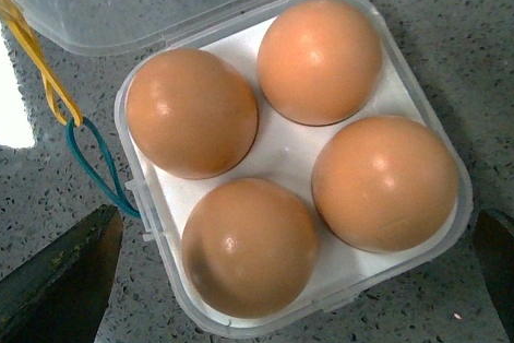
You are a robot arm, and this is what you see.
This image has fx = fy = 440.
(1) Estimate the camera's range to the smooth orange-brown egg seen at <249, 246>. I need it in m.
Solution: 0.118 m.
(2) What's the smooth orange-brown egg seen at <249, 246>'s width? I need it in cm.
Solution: Around 4.0 cm across.
